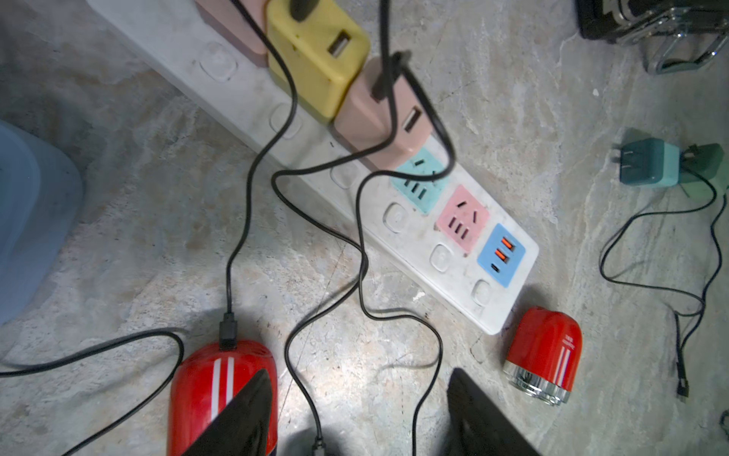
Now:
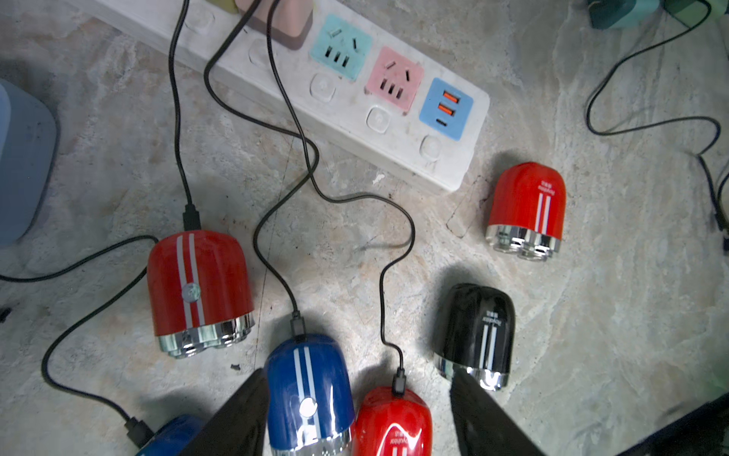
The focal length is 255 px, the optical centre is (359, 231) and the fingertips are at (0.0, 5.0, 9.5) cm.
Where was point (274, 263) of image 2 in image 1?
[302, 373]
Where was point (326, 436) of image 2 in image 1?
out of view
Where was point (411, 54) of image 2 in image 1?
[481, 197]
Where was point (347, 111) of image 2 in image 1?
[414, 245]
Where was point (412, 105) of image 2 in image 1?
[474, 247]
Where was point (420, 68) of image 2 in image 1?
[487, 212]
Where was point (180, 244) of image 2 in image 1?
[218, 368]
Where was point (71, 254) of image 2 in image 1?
[71, 343]
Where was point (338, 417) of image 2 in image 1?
out of view
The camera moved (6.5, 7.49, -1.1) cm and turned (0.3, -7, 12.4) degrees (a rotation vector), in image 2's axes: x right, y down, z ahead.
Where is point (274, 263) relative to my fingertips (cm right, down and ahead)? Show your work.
In image 1: (302, 373)
Lens distortion: small
With the camera's turn undone = (302, 373) rotated by (-0.3, 7, -12.4) degrees = (365, 379)
Disparity in y = 379 - 263 = 116 px
Pixels from centre = 379 - 231 = 148 px
Depth = (focal length * move down - pixels from centre * move ahead) / disparity = (255 * 7.49 - 148 * (-1.1)) / 116 = (1909.95 - (-162.8)) / 116 = 2072.75 / 116 = 17.9 cm
Right of the camera ~ -5.9 cm
Down from the camera ~ 2.0 cm
From the fingertips = (right, down, depth) - fingertips = (-5.9, 2.0, 17.9) - (0.0, 5.0, 9.5) = (-5.9, -3.0, 8.4) cm
Between the fingers? no
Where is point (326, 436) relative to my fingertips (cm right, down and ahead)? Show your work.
In image 1: out of view, so can't triangulate
Depth by eye ~ 15.8 cm
Right of the camera ~ -2.0 cm
Down from the camera ~ 11.9 cm
From the fingertips = (right, down, depth) - fingertips = (-2.0, 11.9, 15.8) - (0.0, 5.0, 9.5) = (-2.0, 6.9, 6.3) cm
Between the fingers? no
